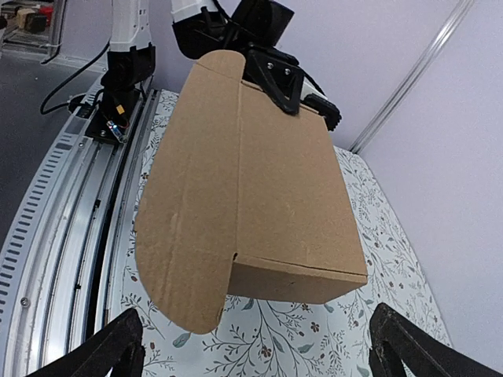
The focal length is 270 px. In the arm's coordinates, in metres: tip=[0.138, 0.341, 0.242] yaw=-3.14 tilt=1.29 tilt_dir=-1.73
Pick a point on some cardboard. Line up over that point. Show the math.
Cardboard: at (245, 215)
Spot straight below the gripper: (150, 371)
Gap right in the image ≈ -0.002 m
Gap up in the image ≈ 0.060 m
Image right, in the arm's axes = (cos(yaw), sin(yaw)) = (cos(-3.14), sin(-3.14)) = (-1.000, -0.002)
Image up, in the arm's axes = (-sin(yaw), cos(yaw)) = (0.002, -1.000)
Move = gap right × image right + gap up × image up = -0.002 × (-1.000, -0.002) + 0.060 × (0.002, -1.000) = (0.002, -0.060) m
Goal = tip + move = (0.138, 0.341) + (0.002, -0.060) = (0.140, 0.281) m
Distance to move = √(0.002² + (-0.060)²) = 0.060 m
Lined up already (within 0.02 m)? 0.060 ≥ 0.02, so no
